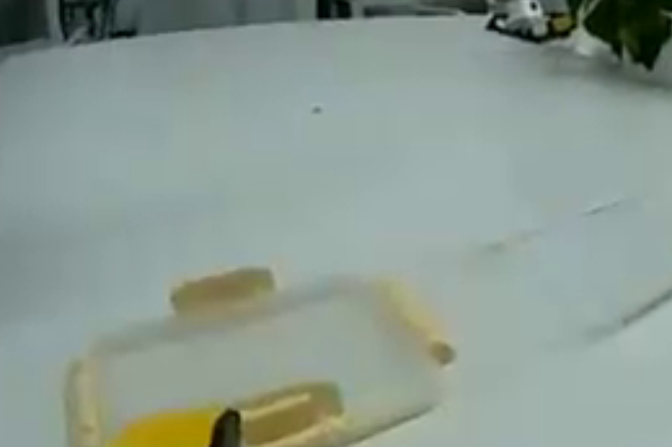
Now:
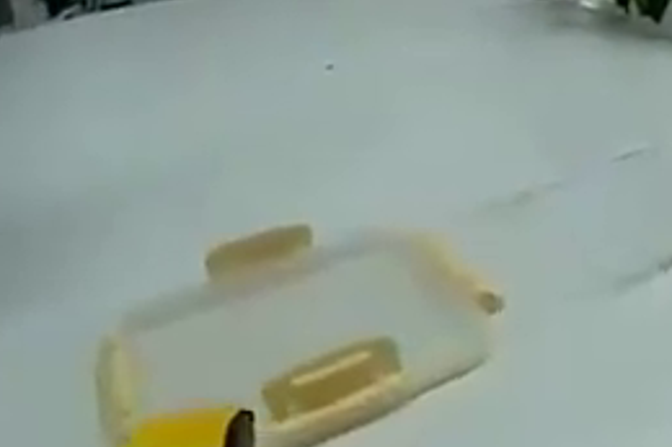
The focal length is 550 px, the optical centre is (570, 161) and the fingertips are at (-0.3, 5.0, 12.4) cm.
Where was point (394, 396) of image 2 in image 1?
[338, 437]
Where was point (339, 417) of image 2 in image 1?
out of view
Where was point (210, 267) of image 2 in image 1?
[176, 302]
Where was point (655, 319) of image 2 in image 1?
[613, 372]
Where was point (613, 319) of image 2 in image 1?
[570, 372]
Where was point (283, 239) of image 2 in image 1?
[244, 281]
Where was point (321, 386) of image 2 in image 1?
[264, 423]
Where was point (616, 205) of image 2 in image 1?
[588, 257]
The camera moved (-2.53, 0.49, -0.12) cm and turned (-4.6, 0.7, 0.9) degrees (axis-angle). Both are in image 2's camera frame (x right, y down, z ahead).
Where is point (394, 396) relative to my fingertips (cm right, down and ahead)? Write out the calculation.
Same point in image 1: (338, 437)
Lens distortion: too large to triangulate
Estimated depth ≈ 20.7 cm
Right of the camera ≈ -7.4 cm
Down from the camera ≈ 9.9 cm
Offset = (right, down, depth) - fingertips = (-7.4, 9.9, 20.7) - (-0.3, 5.0, 12.4) = (-7.1, 4.9, 8.3) cm
Between the fingers? no
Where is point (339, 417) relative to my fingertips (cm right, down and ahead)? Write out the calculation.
Same point in image 1: out of view, so can't triangulate
Estimated depth ≈ 18.8 cm
Right of the camera ≈ -9.2 cm
Down from the camera ≈ 10.2 cm
Offset = (right, down, depth) - fingertips = (-9.2, 10.2, 18.8) - (-0.3, 5.0, 12.4) = (-8.9, 5.2, 6.4) cm
Between the fingers? no
